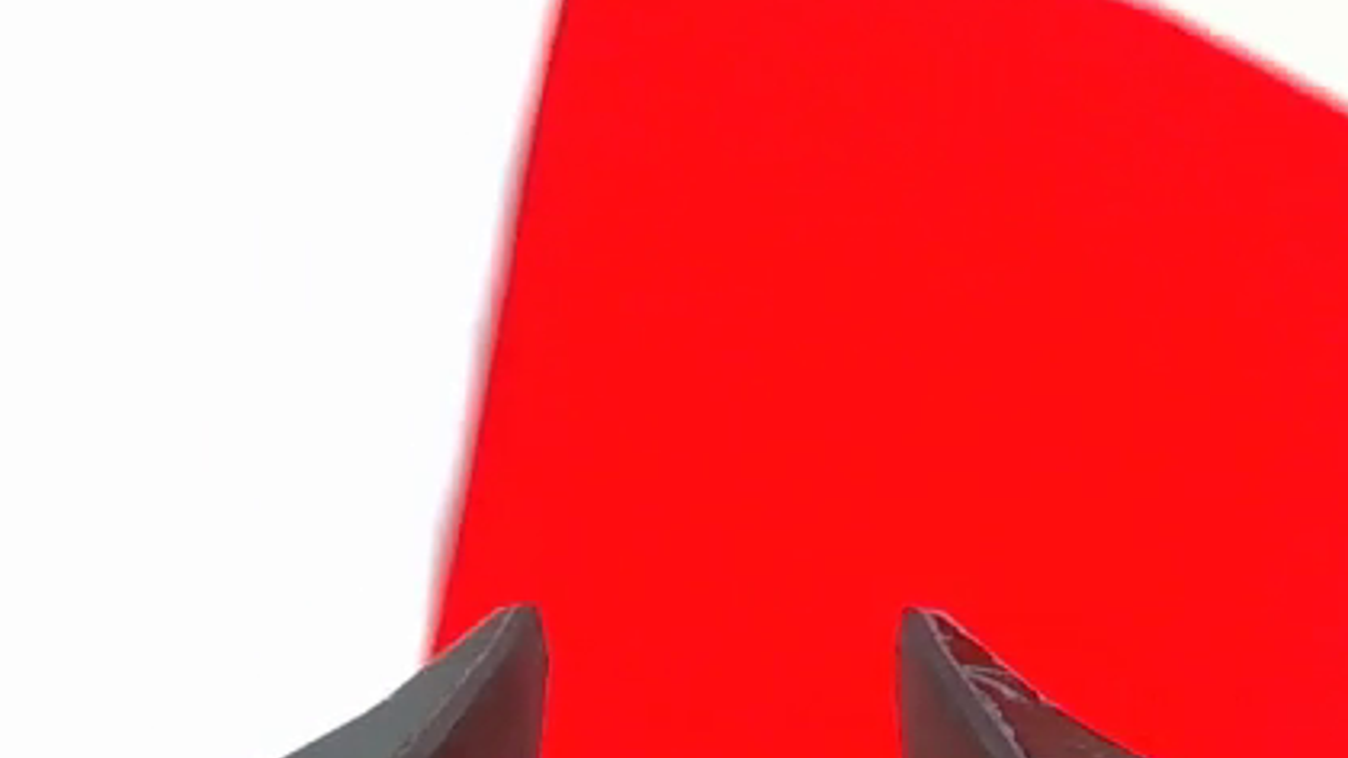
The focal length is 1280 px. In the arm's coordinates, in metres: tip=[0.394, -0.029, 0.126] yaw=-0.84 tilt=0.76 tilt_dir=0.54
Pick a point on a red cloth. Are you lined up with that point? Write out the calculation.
Red cloth: pixel (1140, 409)
Where the gripper would land if lowered vertically: (626, 516)
Error right in the image: about 0.109 m
Error up in the image: about 0.021 m
Image right, in the arm's axes = (cos(yaw), sin(yaw)) = (cos(-0.84), sin(-0.84)) = (0.667, -0.745)
Image up, in the arm's axes = (-sin(yaw), cos(yaw)) = (0.745, 0.667)
Move = error right * image right + error up * image up = 0.109 * (0.667, -0.745) + 0.021 * (0.745, 0.667) = (0.088, -0.067) m
Target = tip + move = (0.394, -0.029) + (0.088, -0.067) = (0.482, -0.096) m
Distance to move = sqrt(0.088^2 + (-0.067)^2) = 0.111 m
Lined up (within 0.02 m)? 0.111 >= 0.02, so no
